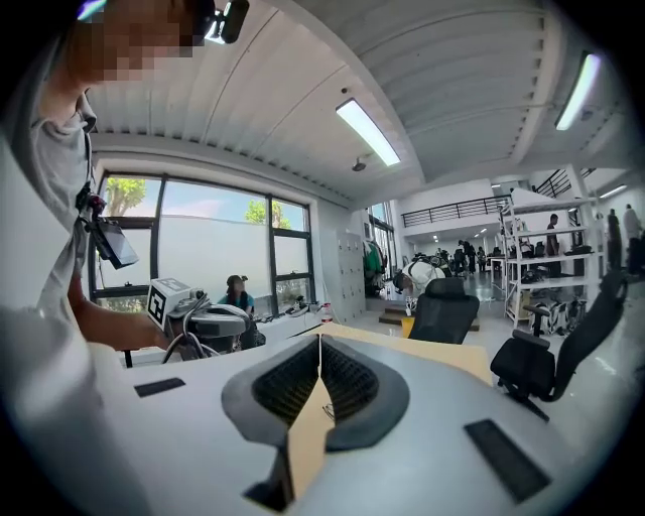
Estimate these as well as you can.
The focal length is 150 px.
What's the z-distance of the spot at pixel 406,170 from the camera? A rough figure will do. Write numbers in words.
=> Two hundred forty-one centimetres
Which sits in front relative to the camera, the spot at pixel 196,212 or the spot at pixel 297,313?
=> The spot at pixel 196,212
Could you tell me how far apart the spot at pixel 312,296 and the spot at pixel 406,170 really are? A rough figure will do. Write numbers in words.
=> Three hundred eleven centimetres
